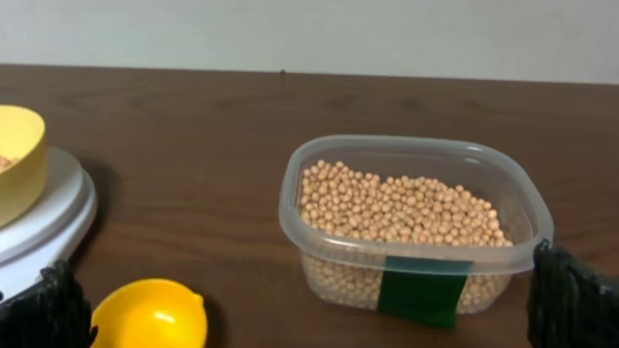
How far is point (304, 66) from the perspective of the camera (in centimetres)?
59.4

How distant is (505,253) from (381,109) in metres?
0.313

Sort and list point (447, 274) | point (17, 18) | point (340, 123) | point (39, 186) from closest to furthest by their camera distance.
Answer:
point (447, 274)
point (39, 186)
point (340, 123)
point (17, 18)

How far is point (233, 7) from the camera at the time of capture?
0.552 metres

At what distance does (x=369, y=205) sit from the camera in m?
0.291

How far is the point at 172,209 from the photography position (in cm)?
37.4

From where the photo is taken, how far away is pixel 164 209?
0.373 metres

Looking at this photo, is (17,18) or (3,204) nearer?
(3,204)

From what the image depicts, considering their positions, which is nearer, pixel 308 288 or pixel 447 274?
pixel 447 274

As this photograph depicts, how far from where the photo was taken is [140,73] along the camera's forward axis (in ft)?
1.963

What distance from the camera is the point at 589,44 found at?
55.6 cm

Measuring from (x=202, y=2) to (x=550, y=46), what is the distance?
1.456ft

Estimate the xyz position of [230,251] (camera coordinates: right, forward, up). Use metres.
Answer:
(-0.059, 0.337, -0.057)

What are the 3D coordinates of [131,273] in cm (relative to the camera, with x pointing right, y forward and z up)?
(-12.6, 31.7, -7.0)

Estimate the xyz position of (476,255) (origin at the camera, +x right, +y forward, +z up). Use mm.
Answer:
(88, 240, -42)

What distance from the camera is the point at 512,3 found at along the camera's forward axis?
0.531 meters

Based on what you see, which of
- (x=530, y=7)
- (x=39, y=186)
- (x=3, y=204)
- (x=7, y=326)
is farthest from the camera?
(x=530, y=7)

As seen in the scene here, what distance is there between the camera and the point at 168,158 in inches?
17.12

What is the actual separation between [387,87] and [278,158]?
0.217 meters

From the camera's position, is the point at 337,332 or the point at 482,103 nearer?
the point at 337,332

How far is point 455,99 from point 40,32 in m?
0.561

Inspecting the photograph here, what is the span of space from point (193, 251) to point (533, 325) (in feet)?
0.922

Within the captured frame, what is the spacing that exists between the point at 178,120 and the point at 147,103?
6.0cm
